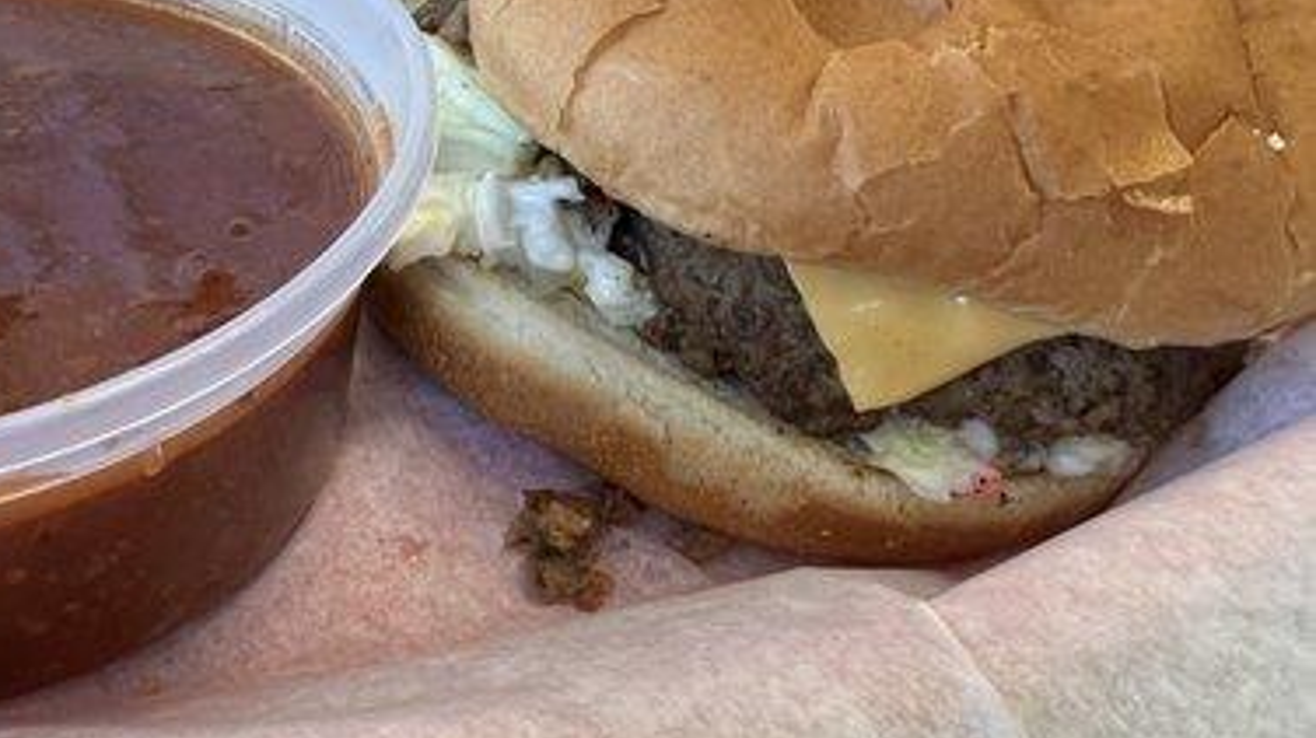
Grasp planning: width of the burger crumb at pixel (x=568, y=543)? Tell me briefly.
Somewhere near 14mm.
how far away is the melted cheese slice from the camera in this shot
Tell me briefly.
Depth: 387mm.
